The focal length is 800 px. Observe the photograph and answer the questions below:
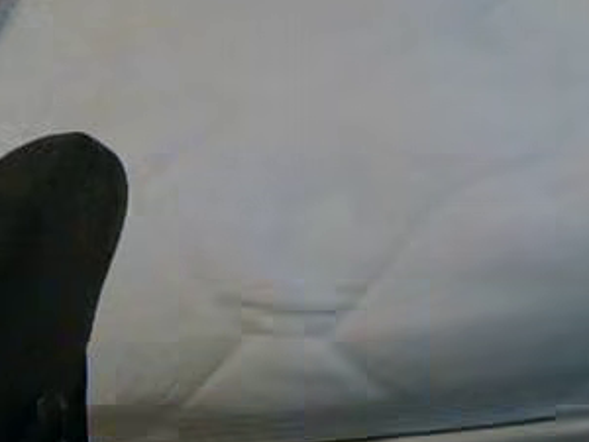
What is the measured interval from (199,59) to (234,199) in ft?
0.39

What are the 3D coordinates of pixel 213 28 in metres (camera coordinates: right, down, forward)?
(-0.050, -0.118, 0.488)

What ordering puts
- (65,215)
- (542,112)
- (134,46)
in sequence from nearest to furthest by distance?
(65,215), (542,112), (134,46)

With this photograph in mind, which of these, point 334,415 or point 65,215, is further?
point 334,415

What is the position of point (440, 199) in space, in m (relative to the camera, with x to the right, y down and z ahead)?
(0.067, -0.010, 0.366)

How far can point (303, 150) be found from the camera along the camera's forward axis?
39.9 centimetres

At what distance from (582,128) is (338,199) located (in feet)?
0.40

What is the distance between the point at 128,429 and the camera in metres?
0.37

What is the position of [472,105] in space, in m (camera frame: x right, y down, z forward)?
(0.090, -0.058, 0.399)

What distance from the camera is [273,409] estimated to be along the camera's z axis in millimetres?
361

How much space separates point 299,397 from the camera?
359mm

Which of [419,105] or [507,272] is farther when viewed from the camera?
[419,105]

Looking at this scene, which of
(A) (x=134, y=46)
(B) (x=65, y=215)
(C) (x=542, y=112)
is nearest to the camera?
(B) (x=65, y=215)

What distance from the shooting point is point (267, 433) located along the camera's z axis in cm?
36.8

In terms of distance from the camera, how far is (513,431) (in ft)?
1.23

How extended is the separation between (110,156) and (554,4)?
40.1 centimetres

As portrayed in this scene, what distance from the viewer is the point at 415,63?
430 millimetres

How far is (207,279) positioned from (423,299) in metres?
0.10

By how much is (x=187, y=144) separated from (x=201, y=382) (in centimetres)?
12.2

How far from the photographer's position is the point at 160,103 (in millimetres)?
441

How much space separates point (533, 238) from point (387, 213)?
6.5 cm

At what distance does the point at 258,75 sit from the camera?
445 millimetres
